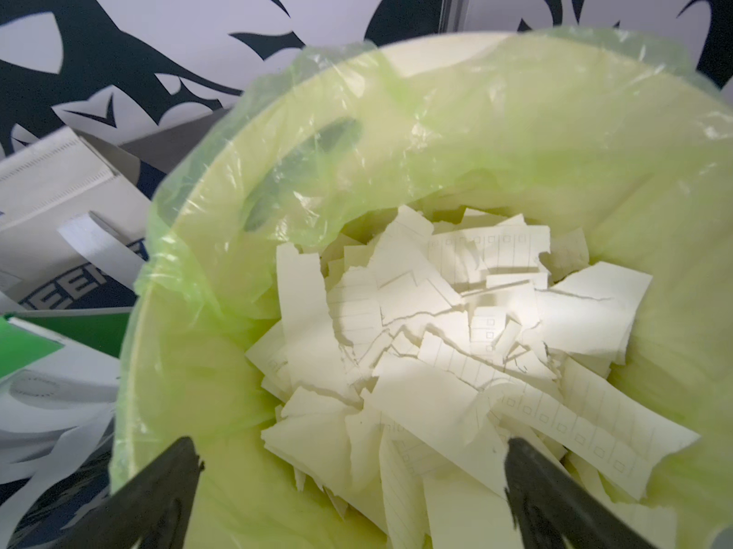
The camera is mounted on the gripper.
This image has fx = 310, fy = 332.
Between the surface at [722, 277] and the surface at [536, 346], the one that lies farther from the camera is the surface at [536, 346].
The front-to-back separation from the surface at [156, 326] back to the surface at [177, 110] is 39.2 centimetres.
From the look of it, the surface at [143, 338] is 11.1 centimetres from the camera.
The surface at [584, 290] has a depth from the camera of 19.4 centimetres.
As the crow flies, the surface at [156, 326] to the surface at [536, 346] is 20.9 centimetres.
From the look of it, the surface at [376, 82] is 13.4 centimetres from the camera.
The direct distance between the surface at [143, 338] and the surface at [376, 82] works out to 13.4 centimetres.
